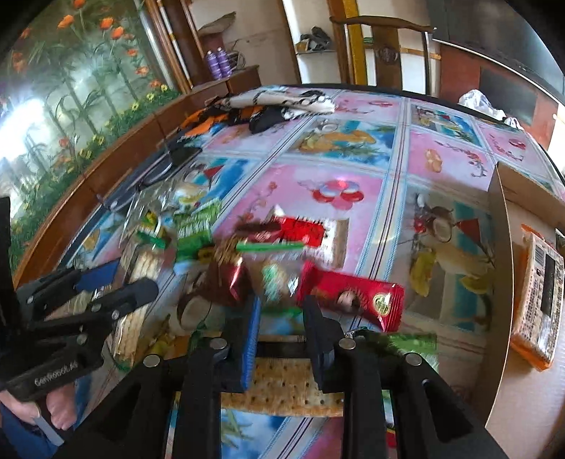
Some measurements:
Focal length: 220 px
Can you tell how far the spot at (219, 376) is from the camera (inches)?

Maybe 2.4 inches.

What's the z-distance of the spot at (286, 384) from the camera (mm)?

That's 84 millimeters.

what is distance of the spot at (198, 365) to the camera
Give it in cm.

Roughly 5.9 centimeters from the viewpoint.

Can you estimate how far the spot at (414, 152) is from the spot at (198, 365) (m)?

Close to 0.288 meters.

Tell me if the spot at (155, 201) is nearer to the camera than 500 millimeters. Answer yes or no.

Yes

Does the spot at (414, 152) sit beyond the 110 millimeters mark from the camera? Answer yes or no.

Yes

